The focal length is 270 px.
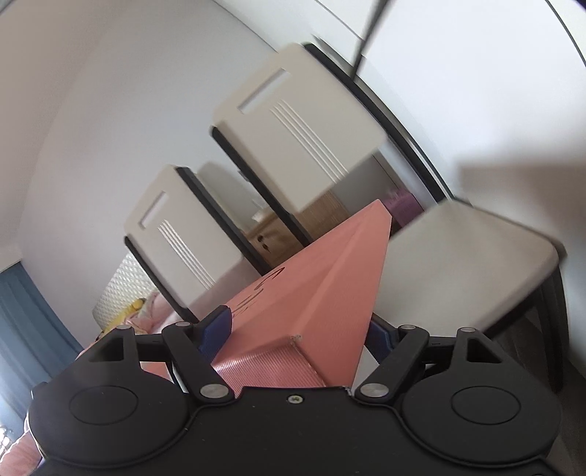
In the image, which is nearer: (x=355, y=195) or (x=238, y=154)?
(x=238, y=154)

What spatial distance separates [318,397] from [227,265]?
668 millimetres

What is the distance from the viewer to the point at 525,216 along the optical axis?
0.264 m

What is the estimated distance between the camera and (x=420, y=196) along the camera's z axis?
97.5 cm

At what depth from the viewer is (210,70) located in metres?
1.271

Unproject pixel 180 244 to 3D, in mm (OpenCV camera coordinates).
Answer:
(-323, -6, 708)

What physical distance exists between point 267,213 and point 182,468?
1.145 metres

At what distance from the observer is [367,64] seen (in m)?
0.406

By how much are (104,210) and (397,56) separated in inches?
81.54

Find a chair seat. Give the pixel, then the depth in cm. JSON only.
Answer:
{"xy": [468, 264], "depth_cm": 32.5}

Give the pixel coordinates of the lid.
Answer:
[329,278]

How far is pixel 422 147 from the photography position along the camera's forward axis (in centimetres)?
50.0

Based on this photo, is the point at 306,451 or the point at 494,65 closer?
the point at 306,451

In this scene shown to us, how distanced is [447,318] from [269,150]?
19.53 inches

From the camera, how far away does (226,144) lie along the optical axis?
606 mm

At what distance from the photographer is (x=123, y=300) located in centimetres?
177.8

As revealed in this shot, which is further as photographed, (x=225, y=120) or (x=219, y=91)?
(x=219, y=91)

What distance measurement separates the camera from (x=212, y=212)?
2.174ft

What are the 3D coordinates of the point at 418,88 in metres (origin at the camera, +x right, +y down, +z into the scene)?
(0.174, -0.229, 0.319)
